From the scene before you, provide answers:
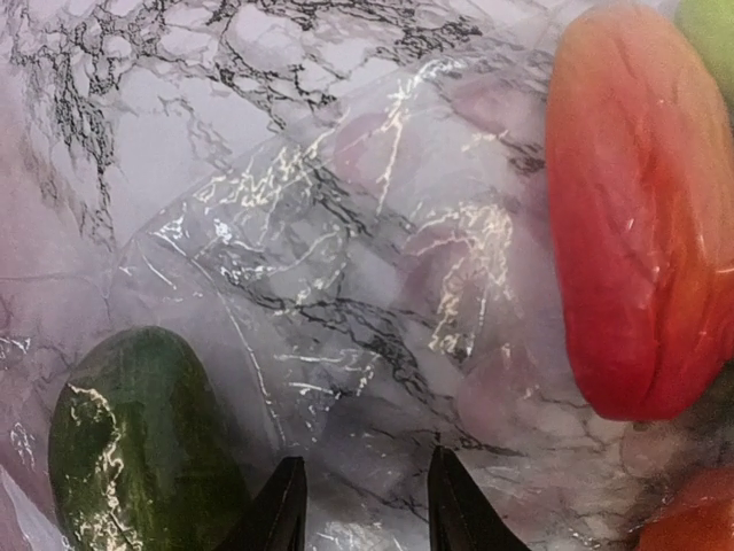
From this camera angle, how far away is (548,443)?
3.93 inches

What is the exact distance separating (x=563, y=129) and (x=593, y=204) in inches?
0.78

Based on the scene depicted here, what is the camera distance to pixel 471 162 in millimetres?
109

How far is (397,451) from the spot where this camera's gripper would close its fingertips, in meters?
0.015

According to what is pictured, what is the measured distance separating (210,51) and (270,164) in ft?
0.188

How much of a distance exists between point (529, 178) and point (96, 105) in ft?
0.552

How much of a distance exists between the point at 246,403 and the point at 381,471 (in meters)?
0.045

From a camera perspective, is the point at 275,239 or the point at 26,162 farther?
the point at 26,162

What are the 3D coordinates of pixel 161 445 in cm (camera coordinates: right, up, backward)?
(-4.4, -3.8, -7.4)

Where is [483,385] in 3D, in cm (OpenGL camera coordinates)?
(3.5, -3.1, -10.4)

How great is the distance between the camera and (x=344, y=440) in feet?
0.354

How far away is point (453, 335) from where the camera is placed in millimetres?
106

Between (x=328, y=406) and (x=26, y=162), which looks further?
(x=26, y=162)

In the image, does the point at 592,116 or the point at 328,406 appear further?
the point at 328,406

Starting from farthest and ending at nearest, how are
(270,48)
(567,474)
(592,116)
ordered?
1. (270,48)
2. (567,474)
3. (592,116)

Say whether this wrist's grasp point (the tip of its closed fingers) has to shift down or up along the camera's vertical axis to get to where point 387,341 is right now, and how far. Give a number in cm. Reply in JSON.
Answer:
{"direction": "up", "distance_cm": 3.2}

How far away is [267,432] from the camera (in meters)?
0.111

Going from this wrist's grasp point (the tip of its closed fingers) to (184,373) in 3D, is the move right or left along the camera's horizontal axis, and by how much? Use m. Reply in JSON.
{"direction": "left", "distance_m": 0.045}

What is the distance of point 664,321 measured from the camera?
60mm

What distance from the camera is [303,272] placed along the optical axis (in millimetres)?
113

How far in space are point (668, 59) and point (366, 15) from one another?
0.319 ft

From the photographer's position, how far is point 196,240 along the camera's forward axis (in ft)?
0.390

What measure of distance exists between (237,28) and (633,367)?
16.1 centimetres

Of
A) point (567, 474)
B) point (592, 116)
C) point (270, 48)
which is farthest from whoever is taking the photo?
point (270, 48)

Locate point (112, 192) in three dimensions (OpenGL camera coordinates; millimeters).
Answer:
(-91, 30, -126)

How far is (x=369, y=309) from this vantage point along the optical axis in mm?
110

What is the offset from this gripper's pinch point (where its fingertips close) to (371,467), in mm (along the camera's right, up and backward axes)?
(1, -6, -12)
